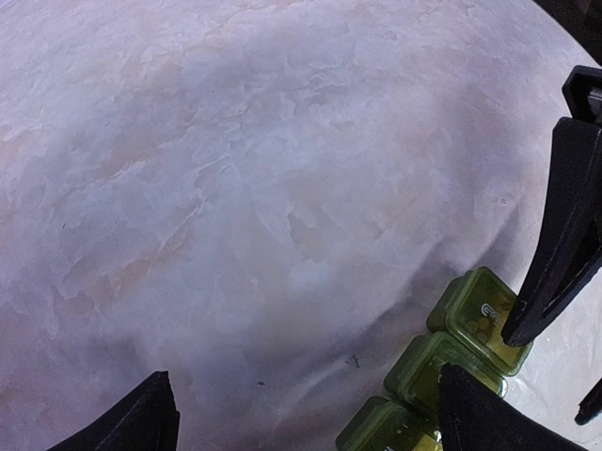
Prompt: Checking: how far is the point at (518, 168) from my camera right now? Measure in metres.
Response: 0.157

Prompt: Tell me how far into the scene the point at (483, 304) sits, measured from the camera. Measure in metres.
Response: 0.106

Prompt: At what distance from the camera does the point at (287, 50) appear? Measure in metres.
Response: 0.166

Prompt: Find the distance between the point at (341, 299) and the camera. Measure in metres.
Response: 0.127

Prompt: Give me the depth of the point at (439, 29). Measure in metres.
Response: 0.189

Prompt: Does the point at (192, 307) fall at a range of less than 0.071 metres from the camera? Reply YES or NO.
Response: NO.

Prompt: what is distance of the point at (476, 158) to the camera
Measure in metres.
Response: 0.155

